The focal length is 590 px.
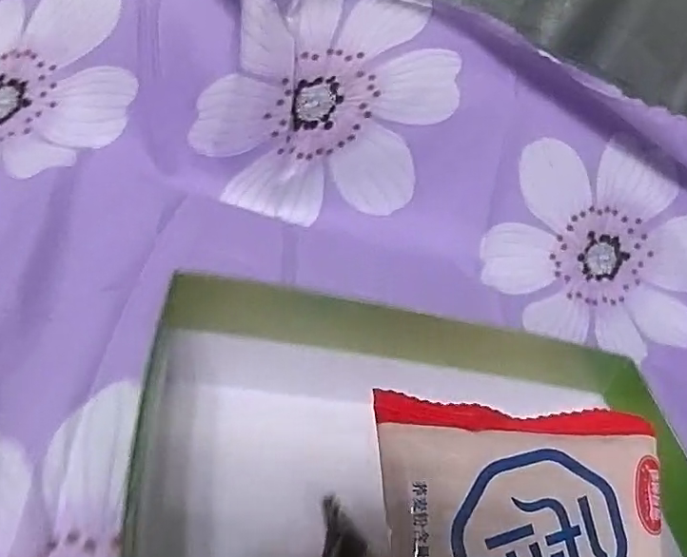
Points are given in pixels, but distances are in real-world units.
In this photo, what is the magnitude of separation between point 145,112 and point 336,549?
426mm

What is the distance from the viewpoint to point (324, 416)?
1.012 ft

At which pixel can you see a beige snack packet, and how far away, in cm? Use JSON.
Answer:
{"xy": [518, 547], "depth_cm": 10.9}

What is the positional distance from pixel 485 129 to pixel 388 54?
0.108m

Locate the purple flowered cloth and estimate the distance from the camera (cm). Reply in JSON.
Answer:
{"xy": [27, 252], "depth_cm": 33.7}

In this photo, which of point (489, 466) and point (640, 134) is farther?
point (640, 134)

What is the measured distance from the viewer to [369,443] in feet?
0.989

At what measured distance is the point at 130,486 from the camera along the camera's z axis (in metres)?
0.169

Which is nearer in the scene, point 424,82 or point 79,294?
point 79,294

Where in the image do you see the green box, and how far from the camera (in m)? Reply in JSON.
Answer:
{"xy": [407, 322], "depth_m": 0.294}

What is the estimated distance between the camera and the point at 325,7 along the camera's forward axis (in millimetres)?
471

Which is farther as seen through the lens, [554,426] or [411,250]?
[411,250]

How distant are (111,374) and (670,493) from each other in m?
0.307

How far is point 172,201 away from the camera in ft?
1.495

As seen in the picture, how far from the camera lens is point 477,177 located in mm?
505

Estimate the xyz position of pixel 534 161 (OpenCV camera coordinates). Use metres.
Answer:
(0.163, -0.111, 0.503)

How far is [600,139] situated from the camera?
0.504 metres

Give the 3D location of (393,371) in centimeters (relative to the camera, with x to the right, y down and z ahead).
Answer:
(2.7, 5.0, 31.1)

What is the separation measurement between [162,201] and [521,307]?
1.012 ft

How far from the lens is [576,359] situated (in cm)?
32.2
